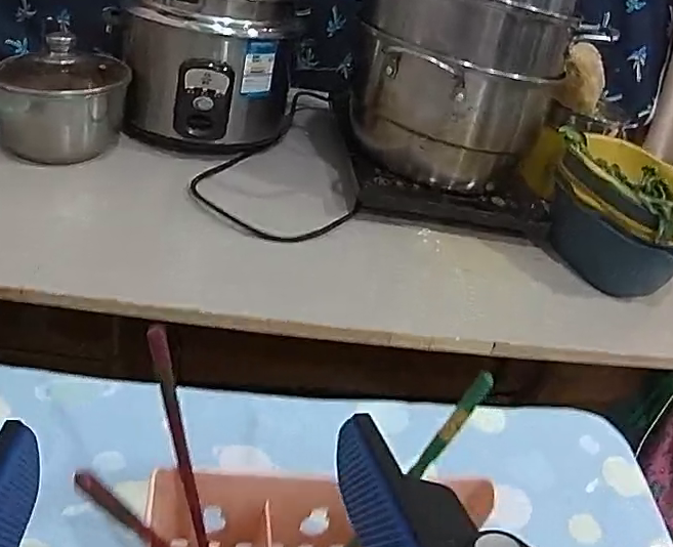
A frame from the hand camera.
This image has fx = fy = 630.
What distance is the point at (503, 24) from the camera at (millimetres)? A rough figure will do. Approx. 672 mm
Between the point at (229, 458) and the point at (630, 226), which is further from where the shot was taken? The point at (630, 226)
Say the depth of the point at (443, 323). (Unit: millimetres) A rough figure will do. Approx. 654 mm
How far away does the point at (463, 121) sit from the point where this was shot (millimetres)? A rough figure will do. Approx. 737 mm
